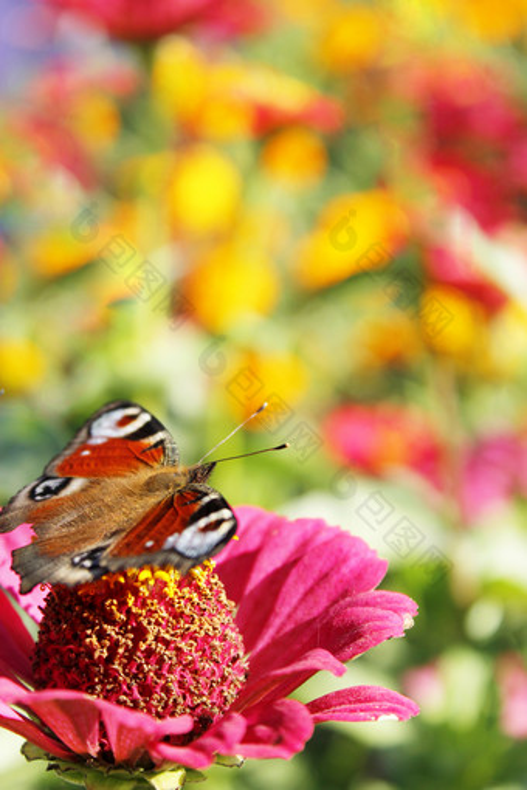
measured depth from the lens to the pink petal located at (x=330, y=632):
21.0 centimeters
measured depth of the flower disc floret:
20.8 centimeters
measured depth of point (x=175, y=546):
19.0 centimeters
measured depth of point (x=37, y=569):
20.0 centimeters
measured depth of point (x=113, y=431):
22.5 centimeters
